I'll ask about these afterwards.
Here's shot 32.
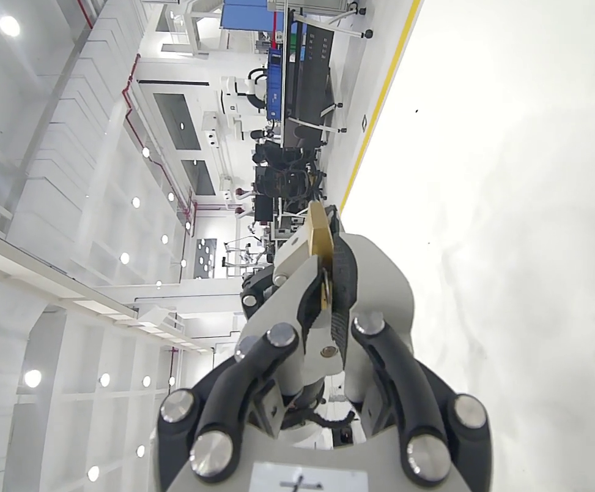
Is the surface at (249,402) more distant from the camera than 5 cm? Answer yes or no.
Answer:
yes
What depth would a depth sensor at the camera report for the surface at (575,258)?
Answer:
approximately 17.5 cm
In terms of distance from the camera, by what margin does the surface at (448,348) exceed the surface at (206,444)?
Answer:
approximately 24.1 cm
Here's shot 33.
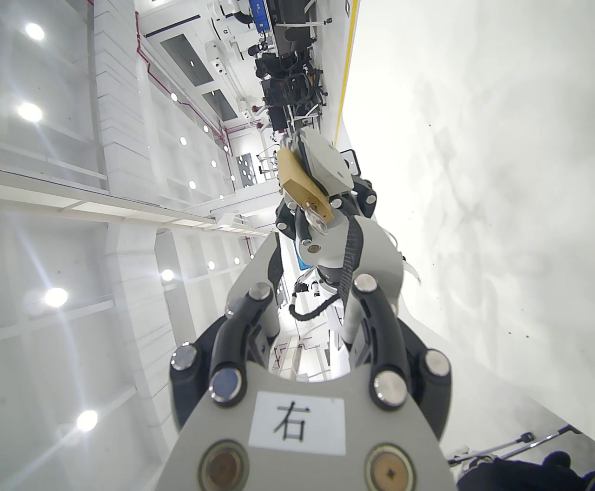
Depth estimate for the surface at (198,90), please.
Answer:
approximately 637.5 cm
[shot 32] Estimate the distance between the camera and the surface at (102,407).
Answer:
approximately 494.1 cm
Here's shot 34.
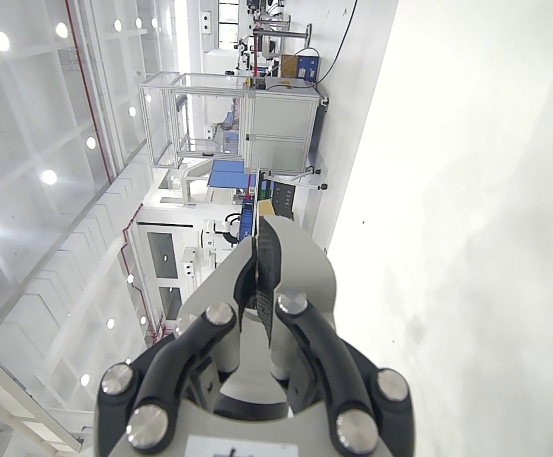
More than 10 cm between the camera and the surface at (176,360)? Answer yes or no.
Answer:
no
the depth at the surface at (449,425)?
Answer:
approximately 26.5 cm
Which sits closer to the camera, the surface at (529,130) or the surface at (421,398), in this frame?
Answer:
the surface at (529,130)
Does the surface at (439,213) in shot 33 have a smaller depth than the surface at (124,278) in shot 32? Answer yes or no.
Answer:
yes
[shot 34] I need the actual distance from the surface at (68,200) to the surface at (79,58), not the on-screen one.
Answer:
approximately 253.6 cm
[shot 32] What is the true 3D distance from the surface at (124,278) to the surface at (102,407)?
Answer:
approximately 225.6 cm
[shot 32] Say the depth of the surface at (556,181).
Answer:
approximately 19.0 cm
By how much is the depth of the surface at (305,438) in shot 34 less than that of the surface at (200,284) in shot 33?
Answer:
539.5 cm
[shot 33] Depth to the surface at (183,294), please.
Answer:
approximately 475.0 cm
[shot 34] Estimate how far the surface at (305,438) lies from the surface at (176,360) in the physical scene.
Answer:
approximately 4.1 cm
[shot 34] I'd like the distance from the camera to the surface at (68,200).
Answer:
approximately 473.5 cm
